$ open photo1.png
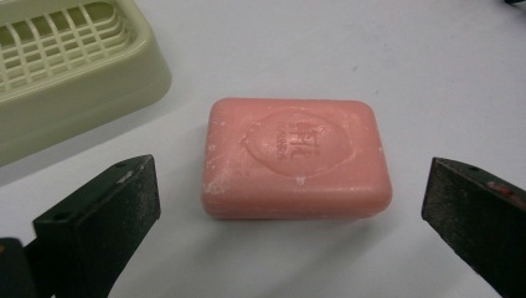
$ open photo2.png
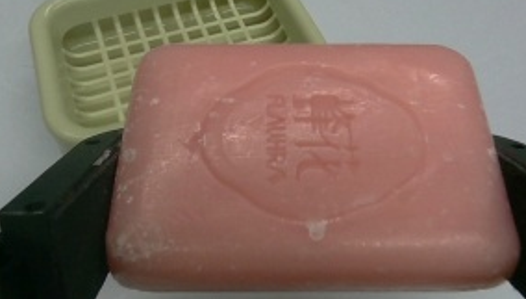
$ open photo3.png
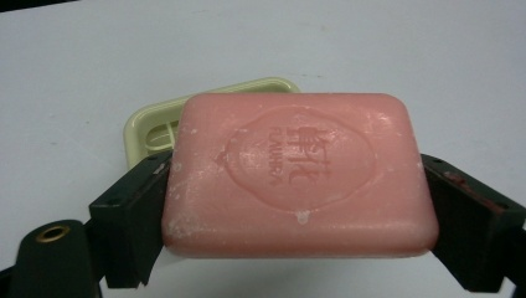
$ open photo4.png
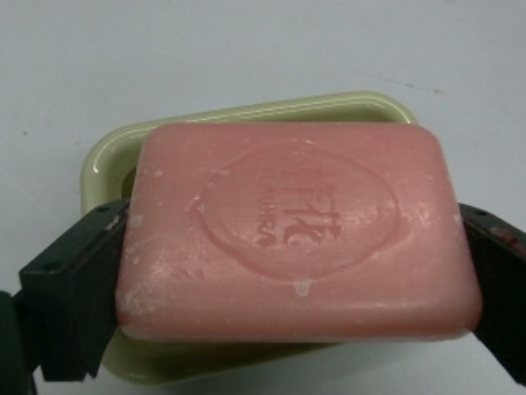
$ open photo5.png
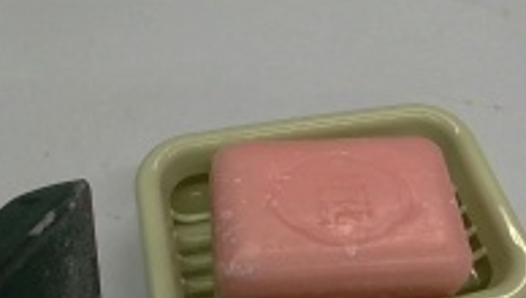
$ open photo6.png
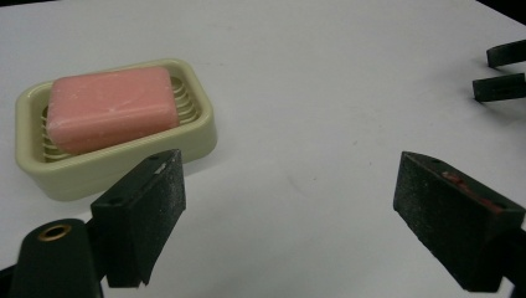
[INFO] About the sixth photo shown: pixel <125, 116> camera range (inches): 6.7
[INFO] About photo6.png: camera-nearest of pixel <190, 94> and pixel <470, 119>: pixel <190, 94>
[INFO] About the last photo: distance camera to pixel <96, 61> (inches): 10.3
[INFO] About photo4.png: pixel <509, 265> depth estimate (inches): 2.8
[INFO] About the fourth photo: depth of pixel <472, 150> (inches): 6.7
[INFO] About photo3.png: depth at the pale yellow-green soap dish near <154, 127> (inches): 7.2
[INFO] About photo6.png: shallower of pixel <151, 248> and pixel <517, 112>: pixel <151, 248>
